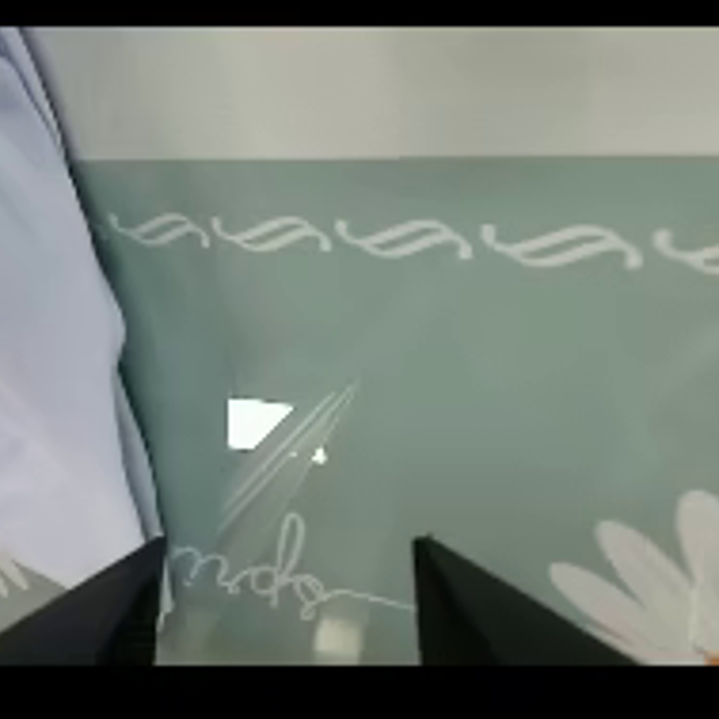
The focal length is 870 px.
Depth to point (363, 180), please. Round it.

8 inches

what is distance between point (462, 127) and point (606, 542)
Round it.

4 inches

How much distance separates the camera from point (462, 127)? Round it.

7 inches

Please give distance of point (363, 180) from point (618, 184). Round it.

2 inches

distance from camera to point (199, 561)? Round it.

12 inches

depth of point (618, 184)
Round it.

7 inches

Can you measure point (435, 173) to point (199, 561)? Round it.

7 inches

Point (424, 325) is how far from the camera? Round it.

8 inches

